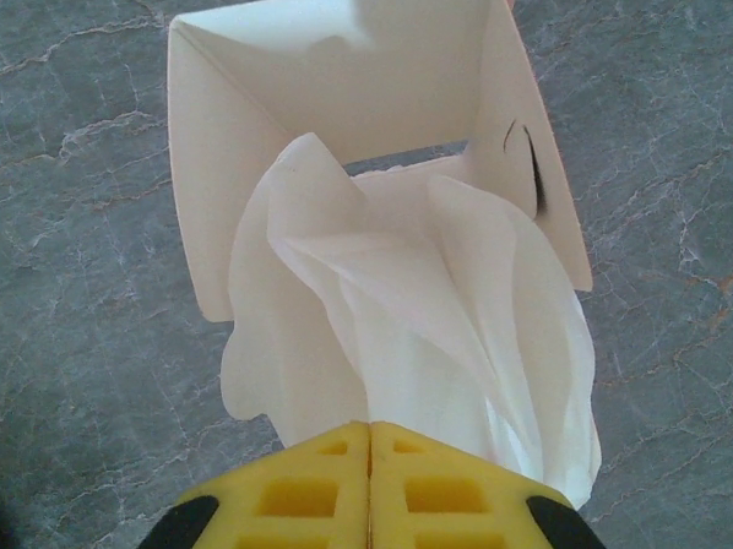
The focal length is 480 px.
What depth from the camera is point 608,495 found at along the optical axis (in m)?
0.197

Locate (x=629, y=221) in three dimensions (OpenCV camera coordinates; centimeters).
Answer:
(11.3, -2.3, 20.3)

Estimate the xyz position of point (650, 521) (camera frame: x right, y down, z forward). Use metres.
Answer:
(0.117, 0.102, 0.197)

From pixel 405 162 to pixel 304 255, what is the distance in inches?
4.82

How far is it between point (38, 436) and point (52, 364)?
1.11 inches

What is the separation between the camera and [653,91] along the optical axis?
20.7 cm

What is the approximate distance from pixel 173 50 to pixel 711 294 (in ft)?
0.737

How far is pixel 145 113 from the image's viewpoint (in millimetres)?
197

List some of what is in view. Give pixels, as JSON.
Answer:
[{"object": "white filter", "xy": [428, 282]}]

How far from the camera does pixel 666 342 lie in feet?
0.660

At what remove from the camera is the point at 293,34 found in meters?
0.082

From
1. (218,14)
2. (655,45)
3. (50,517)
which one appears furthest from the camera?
(655,45)

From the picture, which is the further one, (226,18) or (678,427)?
(678,427)

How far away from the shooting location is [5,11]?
0.645 feet

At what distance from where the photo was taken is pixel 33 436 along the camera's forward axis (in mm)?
189

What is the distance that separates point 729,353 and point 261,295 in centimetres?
21.0

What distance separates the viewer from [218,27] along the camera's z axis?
78mm
